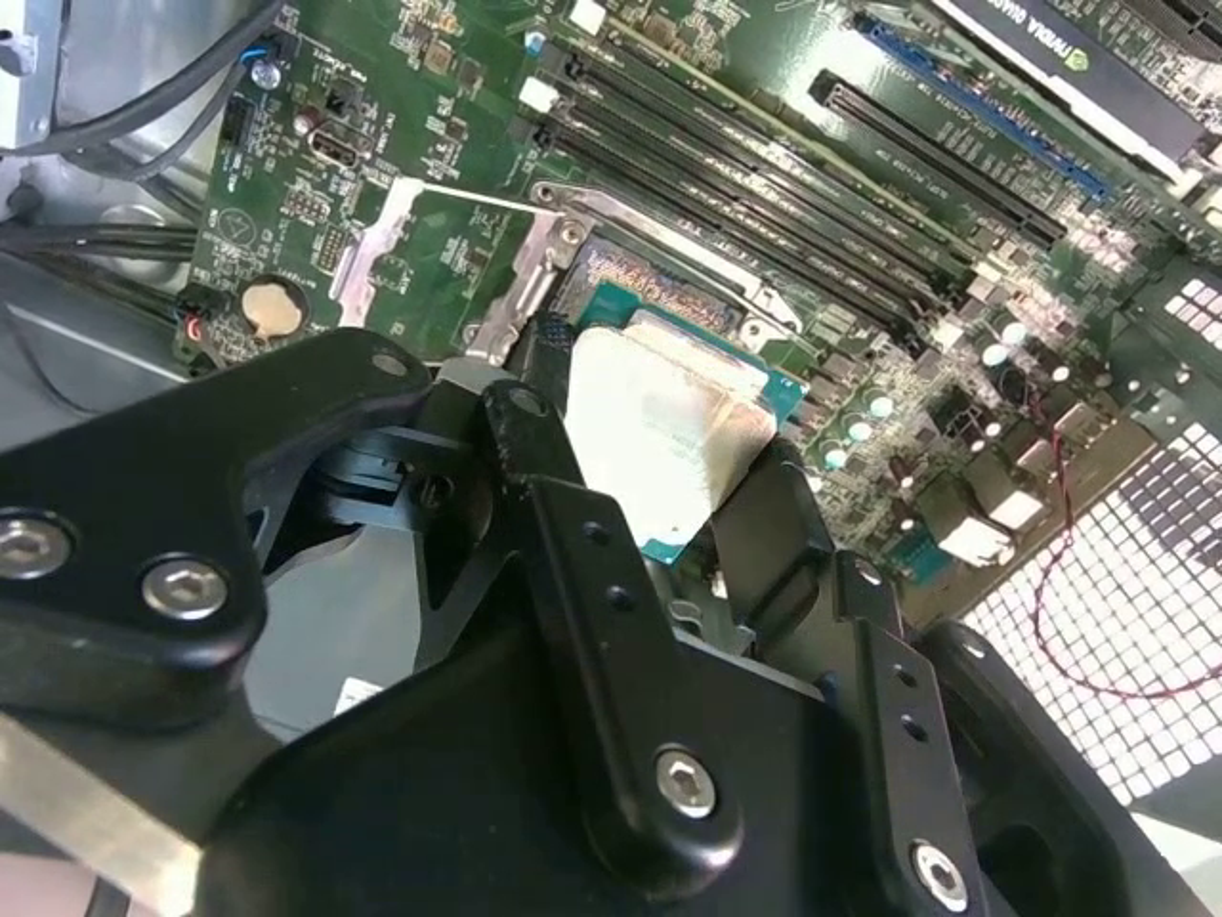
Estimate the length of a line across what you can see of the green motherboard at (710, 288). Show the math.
Physical size ≈ 31.9 cm
Endpoints: (205, 288), (1140, 288)
Apparent size = 1140 − 205 = 935 px
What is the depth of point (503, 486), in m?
0.094
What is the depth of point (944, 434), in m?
0.276
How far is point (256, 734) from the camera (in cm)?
6.1
